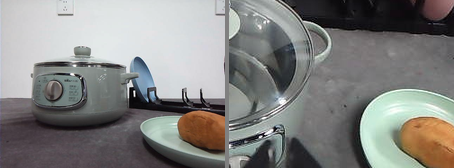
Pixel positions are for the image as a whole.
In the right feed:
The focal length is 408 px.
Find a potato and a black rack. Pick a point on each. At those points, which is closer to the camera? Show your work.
Potato: pixel (437, 146), depth ≈ 50.3 cm
Black rack: pixel (365, 9), depth ≈ 74.7 cm
Compare the depths: 50.3 < 74.7
Closer: potato
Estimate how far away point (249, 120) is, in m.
0.384
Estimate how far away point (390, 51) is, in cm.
70.7
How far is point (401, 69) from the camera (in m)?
0.676
